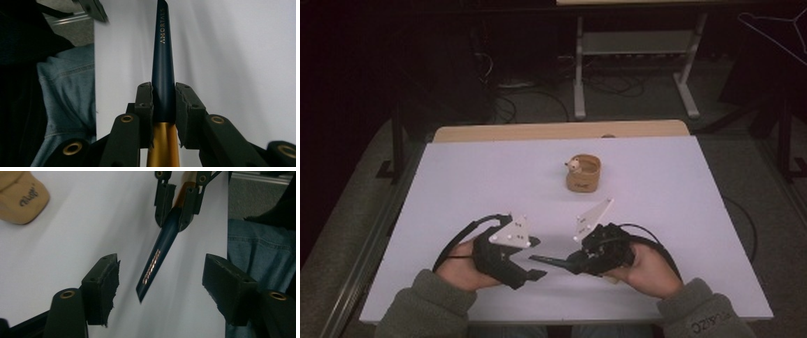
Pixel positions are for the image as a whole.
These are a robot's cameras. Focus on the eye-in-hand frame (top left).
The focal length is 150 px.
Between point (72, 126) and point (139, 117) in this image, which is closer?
point (139, 117)

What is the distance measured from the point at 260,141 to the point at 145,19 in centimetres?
20.8

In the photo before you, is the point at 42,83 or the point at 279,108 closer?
the point at 279,108

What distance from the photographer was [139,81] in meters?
0.191

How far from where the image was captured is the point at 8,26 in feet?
0.843

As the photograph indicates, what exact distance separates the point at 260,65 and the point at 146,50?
14.1 cm

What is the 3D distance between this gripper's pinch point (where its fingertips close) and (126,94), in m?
0.083

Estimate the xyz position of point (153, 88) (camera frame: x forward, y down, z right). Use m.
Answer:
(0.092, 0.003, 0.004)

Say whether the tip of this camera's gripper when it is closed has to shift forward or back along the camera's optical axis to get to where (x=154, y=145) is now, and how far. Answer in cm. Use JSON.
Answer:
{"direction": "back", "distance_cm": 3.6}

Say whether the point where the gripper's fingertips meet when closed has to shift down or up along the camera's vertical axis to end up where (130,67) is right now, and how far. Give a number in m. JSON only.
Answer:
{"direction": "up", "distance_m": 0.027}

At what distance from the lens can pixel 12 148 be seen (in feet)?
0.720

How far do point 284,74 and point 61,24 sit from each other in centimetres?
130.4

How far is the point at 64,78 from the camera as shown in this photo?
29.2 cm

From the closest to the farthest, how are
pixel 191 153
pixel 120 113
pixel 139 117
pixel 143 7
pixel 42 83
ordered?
pixel 139 117 < pixel 191 153 < pixel 120 113 < pixel 143 7 < pixel 42 83

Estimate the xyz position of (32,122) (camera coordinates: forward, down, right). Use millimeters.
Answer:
(243, 64, -186)

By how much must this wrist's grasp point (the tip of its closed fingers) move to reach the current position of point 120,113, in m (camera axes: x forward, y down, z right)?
(0.066, 0.029, -0.041)

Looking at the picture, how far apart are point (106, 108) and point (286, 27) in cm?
24.9

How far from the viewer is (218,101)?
0.170 m

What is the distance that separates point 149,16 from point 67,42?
254 mm

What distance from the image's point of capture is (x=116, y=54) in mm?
209

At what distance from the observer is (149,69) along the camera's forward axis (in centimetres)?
19.5

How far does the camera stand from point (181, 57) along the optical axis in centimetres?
19.7

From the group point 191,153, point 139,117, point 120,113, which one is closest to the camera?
point 139,117

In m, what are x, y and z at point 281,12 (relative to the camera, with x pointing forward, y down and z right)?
(0.203, -0.095, 0.180)

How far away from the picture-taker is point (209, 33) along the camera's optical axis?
0.672 feet

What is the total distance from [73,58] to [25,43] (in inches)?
3.30

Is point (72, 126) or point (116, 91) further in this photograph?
point (72, 126)
